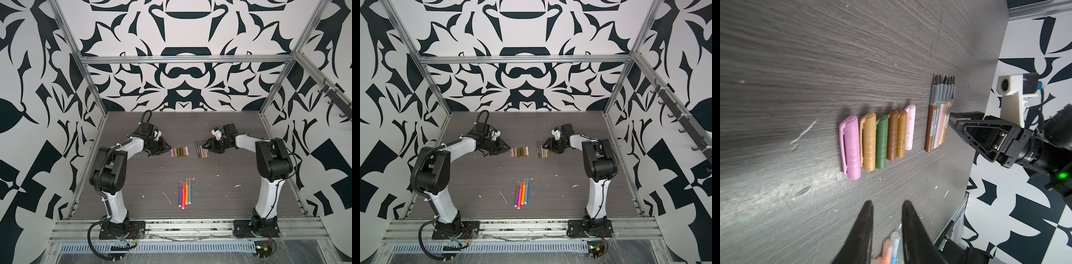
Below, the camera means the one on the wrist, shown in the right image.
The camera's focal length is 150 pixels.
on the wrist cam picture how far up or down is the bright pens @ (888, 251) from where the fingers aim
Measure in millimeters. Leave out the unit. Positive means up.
-182
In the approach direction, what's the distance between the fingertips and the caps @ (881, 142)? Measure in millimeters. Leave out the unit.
77
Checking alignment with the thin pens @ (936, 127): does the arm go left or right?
right
